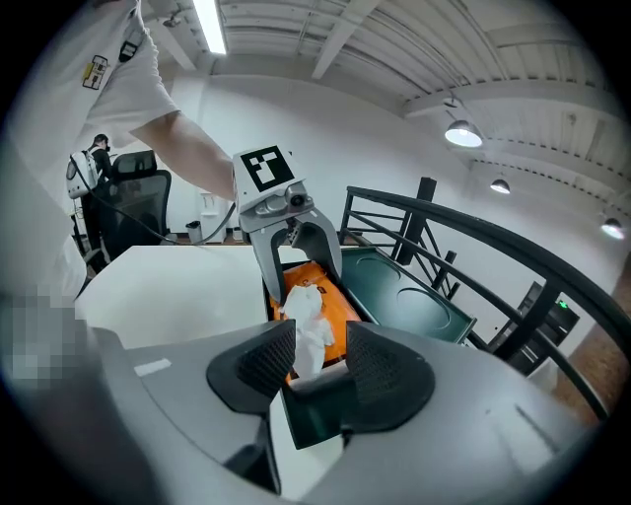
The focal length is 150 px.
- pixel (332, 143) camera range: 216.3 cm.
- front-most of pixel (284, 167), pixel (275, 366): Pixel (275, 366).
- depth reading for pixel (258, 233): 17.6 cm.
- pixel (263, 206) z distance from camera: 17.8 cm.
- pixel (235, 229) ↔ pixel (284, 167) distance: 224.7 cm.
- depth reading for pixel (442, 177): 283.6 cm.
